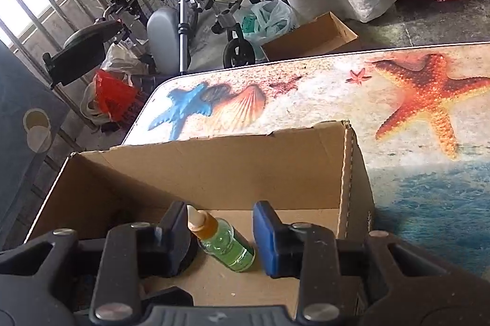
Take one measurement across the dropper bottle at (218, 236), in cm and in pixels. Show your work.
True size ≈ 3.4 cm
Endpoints: (206, 253), (229, 223)
Apparent size = √((229 - 206)² + (253 - 223)²) = 38 px
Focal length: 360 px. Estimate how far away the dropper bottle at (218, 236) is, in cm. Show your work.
Depth = focal length · true size / apparent size = 360 · 3.4 / 38 = 32.2 cm
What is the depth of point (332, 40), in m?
1.255
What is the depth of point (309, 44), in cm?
128.3
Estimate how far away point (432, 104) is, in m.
0.350
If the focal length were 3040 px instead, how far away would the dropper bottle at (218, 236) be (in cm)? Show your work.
Depth = focal length · true size / apparent size = 3040 · 3.4 / 38 = 272.0 cm
